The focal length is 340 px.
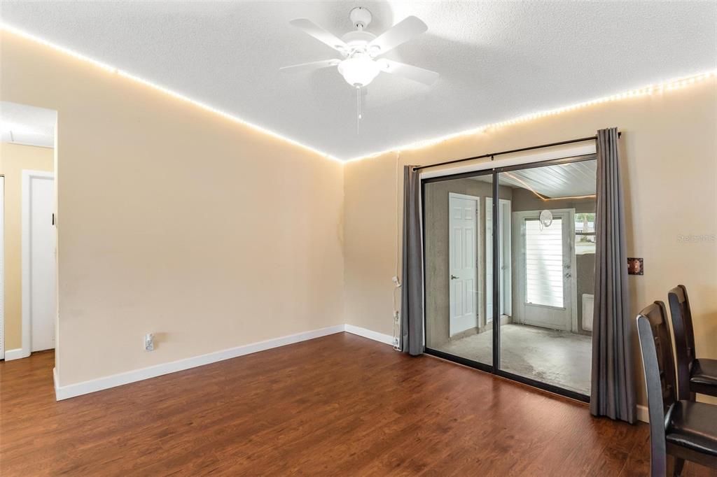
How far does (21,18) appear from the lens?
2525 millimetres

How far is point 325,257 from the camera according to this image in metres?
5.07

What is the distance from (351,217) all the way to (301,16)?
322 centimetres

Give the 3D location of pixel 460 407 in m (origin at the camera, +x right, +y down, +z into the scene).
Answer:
(0.87, 1.44, 2.86)

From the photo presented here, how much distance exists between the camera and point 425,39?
2264 millimetres

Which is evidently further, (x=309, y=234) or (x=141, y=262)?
(x=309, y=234)

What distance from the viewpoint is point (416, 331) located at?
13.6 ft

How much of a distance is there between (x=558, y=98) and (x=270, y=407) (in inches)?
143

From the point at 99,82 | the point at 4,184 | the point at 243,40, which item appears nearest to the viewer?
the point at 243,40

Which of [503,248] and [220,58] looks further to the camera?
[503,248]

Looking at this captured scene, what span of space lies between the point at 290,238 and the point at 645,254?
3.76 metres

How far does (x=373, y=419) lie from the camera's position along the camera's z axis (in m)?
2.67

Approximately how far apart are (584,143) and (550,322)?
1.75 m

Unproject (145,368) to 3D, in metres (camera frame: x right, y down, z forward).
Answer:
(-2.16, 1.32, 3.41)

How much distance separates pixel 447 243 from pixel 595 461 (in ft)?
8.44

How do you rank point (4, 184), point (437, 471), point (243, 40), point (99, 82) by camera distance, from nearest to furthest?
point (437, 471), point (243, 40), point (99, 82), point (4, 184)

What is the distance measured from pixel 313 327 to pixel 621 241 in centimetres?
376

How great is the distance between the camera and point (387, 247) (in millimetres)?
4688

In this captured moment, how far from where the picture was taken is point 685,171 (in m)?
2.50

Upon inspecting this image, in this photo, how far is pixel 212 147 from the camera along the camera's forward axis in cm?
389

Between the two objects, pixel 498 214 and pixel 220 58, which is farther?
pixel 498 214

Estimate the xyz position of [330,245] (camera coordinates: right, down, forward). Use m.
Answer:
(-0.42, 0.10, 5.15)

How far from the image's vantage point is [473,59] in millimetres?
2443
